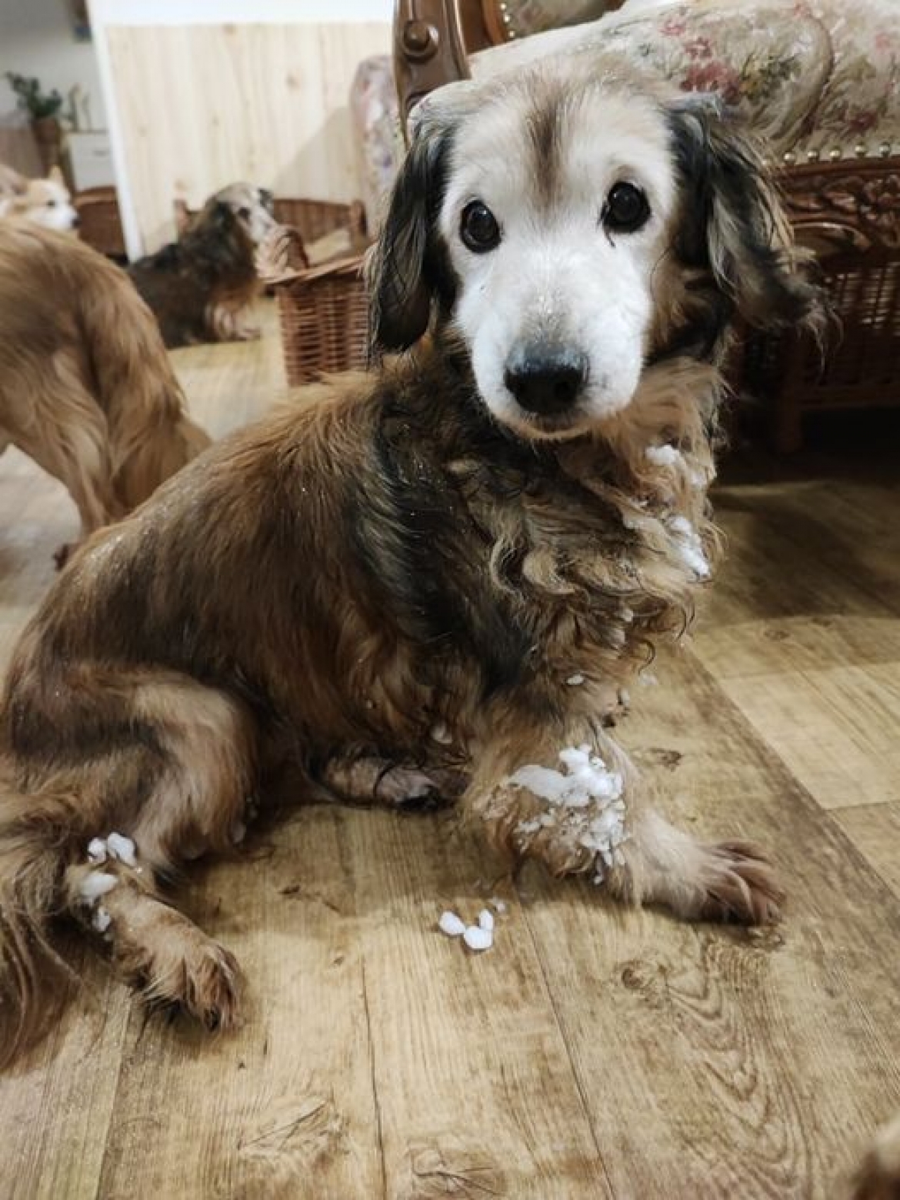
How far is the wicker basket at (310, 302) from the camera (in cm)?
102.2
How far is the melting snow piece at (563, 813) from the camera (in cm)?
46.2
